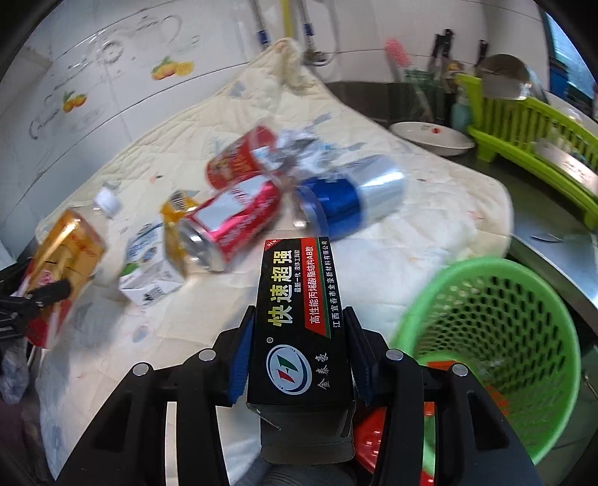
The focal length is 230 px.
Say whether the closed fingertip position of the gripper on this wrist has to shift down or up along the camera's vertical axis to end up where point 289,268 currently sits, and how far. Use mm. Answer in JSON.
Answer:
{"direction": "up", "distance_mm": 28}

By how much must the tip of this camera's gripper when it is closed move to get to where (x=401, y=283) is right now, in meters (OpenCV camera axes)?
(0.089, -0.012, 0.055)

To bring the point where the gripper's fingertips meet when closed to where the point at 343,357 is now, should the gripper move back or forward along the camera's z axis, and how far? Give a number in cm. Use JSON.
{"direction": "back", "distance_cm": 3.7}

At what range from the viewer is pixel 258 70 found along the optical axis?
1.169 feet

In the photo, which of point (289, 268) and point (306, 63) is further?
point (306, 63)

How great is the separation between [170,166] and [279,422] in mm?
483

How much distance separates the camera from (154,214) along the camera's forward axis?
0.355 m

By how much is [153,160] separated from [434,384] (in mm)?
548

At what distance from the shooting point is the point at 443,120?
490 millimetres

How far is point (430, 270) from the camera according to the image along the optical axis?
0.193 m

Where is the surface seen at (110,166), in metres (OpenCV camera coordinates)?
(-0.395, -0.186, 0.338)

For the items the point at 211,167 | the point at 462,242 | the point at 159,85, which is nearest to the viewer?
the point at 462,242

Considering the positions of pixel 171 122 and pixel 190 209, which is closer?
pixel 190 209

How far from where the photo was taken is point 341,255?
215mm

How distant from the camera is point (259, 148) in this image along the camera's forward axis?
0.787ft

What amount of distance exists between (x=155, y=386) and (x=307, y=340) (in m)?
0.068

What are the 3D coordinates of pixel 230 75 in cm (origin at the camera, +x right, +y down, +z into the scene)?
(-16.5, -43.2, 41.5)

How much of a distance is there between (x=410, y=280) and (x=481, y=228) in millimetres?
143

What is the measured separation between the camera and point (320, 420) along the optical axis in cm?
8.0

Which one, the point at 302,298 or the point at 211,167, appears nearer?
the point at 302,298

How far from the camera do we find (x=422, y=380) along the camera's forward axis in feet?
0.202

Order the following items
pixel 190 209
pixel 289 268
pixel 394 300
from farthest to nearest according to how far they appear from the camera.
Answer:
pixel 190 209 → pixel 394 300 → pixel 289 268

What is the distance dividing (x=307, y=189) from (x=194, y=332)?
163 mm

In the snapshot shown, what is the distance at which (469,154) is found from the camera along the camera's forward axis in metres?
0.355

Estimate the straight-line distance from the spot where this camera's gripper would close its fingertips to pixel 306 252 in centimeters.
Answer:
3.9

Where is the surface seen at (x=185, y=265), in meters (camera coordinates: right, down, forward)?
(-0.131, 0.013, 0.245)

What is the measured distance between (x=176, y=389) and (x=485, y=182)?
0.384 meters
